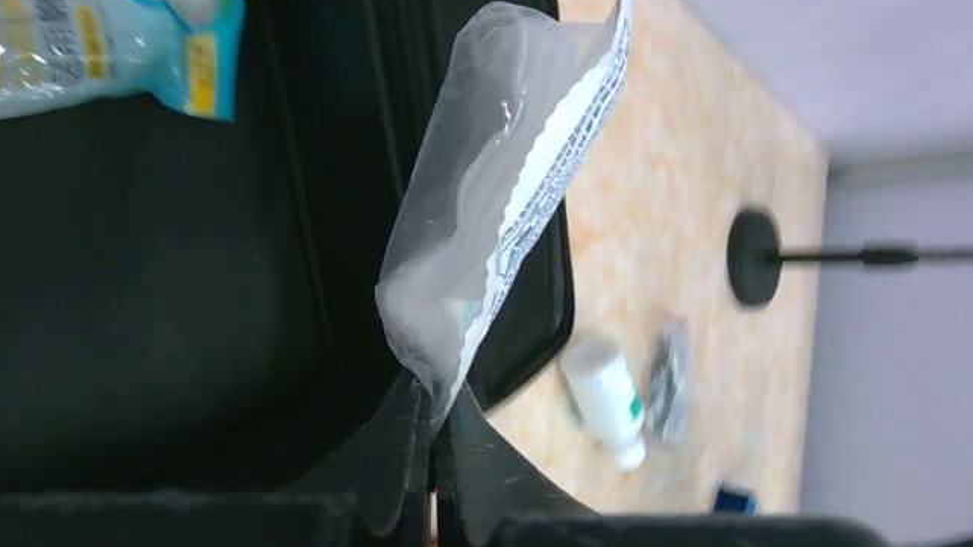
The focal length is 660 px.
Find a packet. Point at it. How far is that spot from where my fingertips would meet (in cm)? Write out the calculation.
Where the fingertips would meet: at (431, 383), depth ≈ 14.9 cm
Packet: at (506, 192), depth ≈ 11.3 cm
Forward = object depth − fingertip depth = 11.3 − 14.9 = -3.6 cm
Right of the fingertips ≈ 1.3 cm
Down from the fingertips ≈ -3.7 cm
Total distance = √(forward² + right² + down²) = √((-3.6)² + 1.3² + (-3.7)²) = 5.3 cm
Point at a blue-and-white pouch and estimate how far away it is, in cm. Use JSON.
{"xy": [5, 25], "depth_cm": 22.3}
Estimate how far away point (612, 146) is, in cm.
52.4
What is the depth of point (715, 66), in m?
0.646
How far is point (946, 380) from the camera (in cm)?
79.2
